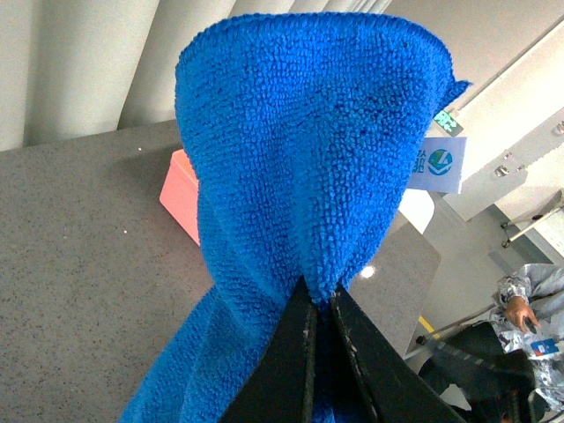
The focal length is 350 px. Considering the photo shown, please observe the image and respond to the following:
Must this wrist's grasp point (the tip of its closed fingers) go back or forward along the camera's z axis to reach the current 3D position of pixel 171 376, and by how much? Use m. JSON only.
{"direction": "forward", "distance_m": 0.027}

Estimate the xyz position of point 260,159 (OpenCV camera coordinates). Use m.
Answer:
(-0.006, -0.017, 0.104)

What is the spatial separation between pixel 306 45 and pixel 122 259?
0.448 m

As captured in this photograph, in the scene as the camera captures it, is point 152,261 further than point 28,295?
Yes

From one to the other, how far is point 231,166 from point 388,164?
0.148 feet

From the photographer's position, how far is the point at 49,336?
14.79 inches

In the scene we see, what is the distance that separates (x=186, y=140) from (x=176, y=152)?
0.442m

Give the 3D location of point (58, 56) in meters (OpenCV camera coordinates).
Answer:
(-0.290, -0.208, 0.454)

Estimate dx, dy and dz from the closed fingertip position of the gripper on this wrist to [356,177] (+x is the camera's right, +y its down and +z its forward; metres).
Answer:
(0.010, -0.031, -0.011)

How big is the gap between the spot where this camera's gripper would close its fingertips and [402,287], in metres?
0.796

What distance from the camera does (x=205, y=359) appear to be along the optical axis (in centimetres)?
11.6

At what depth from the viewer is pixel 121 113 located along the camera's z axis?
63.3cm

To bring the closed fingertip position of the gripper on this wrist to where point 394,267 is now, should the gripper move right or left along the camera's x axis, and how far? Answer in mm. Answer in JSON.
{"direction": "right", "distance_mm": 271}

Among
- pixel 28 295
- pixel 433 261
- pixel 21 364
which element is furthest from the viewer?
pixel 433 261

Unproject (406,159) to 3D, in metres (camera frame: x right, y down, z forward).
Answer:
(0.035, -0.016, 0.097)

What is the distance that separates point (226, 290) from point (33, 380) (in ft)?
1.165

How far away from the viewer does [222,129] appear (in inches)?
4.19

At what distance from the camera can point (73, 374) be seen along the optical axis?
0.367m

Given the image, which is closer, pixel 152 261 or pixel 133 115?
pixel 152 261

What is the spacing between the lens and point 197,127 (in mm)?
111

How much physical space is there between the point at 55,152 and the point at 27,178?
6.7cm

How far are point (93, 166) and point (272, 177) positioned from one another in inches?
20.90

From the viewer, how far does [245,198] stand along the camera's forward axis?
0.104m

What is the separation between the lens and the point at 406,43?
0.098 metres

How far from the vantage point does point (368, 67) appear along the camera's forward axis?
99 mm

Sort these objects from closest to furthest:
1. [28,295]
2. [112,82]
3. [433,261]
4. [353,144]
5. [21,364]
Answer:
1. [353,144]
2. [21,364]
3. [28,295]
4. [112,82]
5. [433,261]

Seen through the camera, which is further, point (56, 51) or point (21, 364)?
point (56, 51)
